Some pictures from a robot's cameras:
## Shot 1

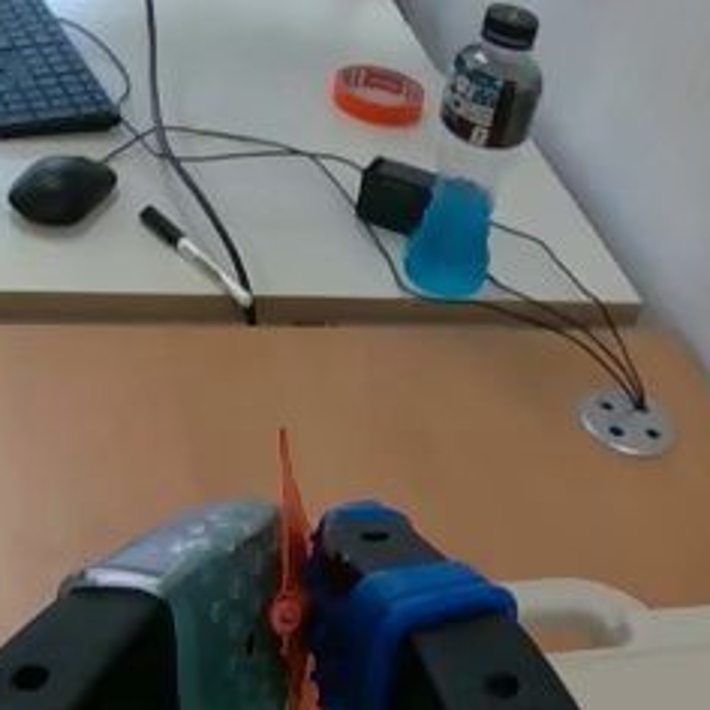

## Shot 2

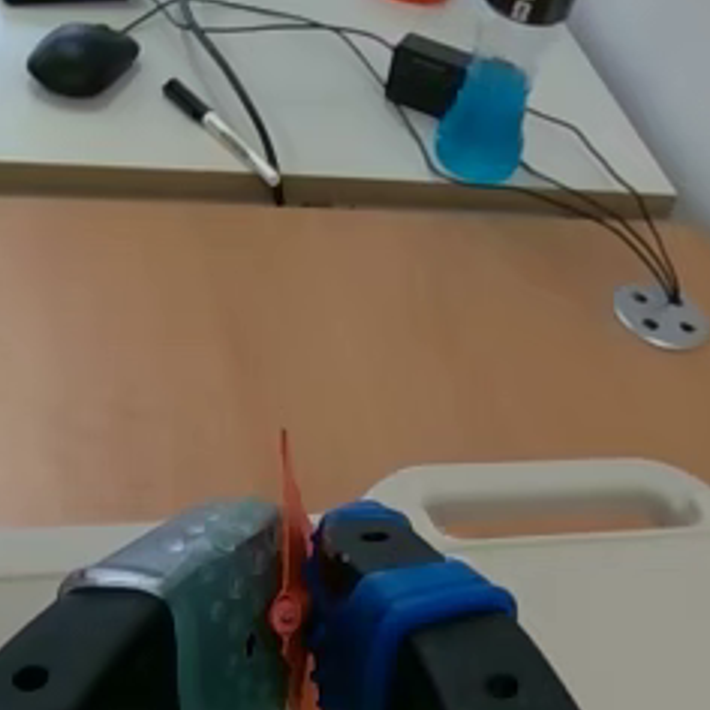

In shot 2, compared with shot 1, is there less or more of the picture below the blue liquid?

More.

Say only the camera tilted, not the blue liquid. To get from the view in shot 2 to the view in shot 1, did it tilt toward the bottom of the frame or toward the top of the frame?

Toward the top of the frame.

